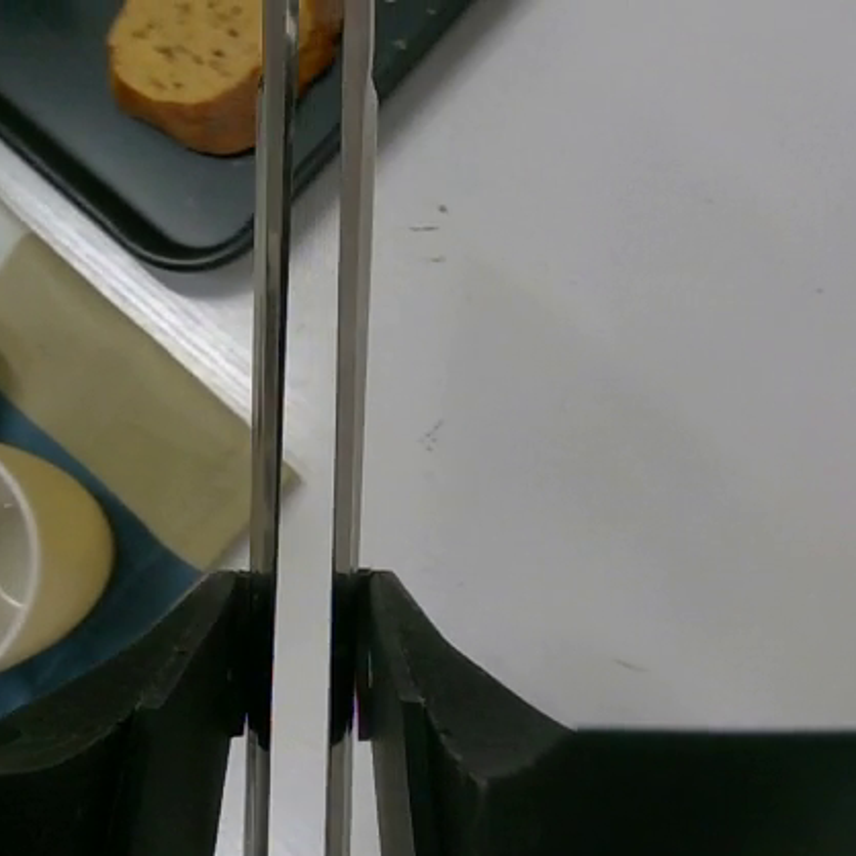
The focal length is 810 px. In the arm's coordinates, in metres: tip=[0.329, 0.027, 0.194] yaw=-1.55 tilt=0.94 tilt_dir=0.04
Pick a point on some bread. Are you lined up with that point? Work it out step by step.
Bread: pixel (185, 56)
Spot straight below the gripper: (335, 563)
Error right in the image ≈ -0.059 m
Error up in the image ≈ 0.203 m
Image right, in the arm's axes = (cos(yaw), sin(yaw)) = (cos(-1.55), sin(-1.55)) = (0.021, -1.000)
Image up, in the arm's axes = (-sin(yaw), cos(yaw)) = (1.000, 0.021)
Move = error right × image right + error up × image up = -0.059 × (0.021, -1.000) + 0.203 × (1.000, 0.021) = (0.202, 0.063) m
New position = tip + move = (0.329, 0.027) + (0.202, 0.063) = (0.531, 0.090) m
Distance to move = √(0.202² + 0.063²) = 0.212 m
Lined up (within 0.02 m)? 0.212 ≥ 0.02, so no
